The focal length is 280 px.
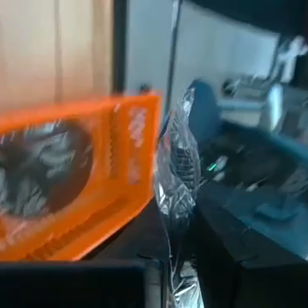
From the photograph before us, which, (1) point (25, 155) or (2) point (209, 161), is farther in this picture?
(2) point (209, 161)

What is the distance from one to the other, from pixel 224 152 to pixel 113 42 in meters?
0.29

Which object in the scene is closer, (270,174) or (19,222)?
(19,222)

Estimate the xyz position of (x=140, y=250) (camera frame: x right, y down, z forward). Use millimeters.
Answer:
(-3, 21, 61)

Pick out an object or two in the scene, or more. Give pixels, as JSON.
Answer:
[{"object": "crinkly clear packet", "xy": [176, 176]}]

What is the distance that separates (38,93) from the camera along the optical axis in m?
0.20

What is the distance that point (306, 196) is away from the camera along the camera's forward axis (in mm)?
413

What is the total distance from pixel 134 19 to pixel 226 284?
0.25 meters

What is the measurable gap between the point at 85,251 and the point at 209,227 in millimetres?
162

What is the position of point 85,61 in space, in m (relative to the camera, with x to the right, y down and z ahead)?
(-0.057, -0.076, 0.229)

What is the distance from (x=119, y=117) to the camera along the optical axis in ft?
0.80

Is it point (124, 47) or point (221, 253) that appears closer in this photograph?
point (221, 253)

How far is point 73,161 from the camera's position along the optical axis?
23.2 centimetres

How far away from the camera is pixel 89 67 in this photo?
9.23 inches

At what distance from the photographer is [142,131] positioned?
0.24 metres

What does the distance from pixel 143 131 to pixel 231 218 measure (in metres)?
0.17

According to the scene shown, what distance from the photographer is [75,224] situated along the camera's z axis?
22.5cm

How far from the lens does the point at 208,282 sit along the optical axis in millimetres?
78
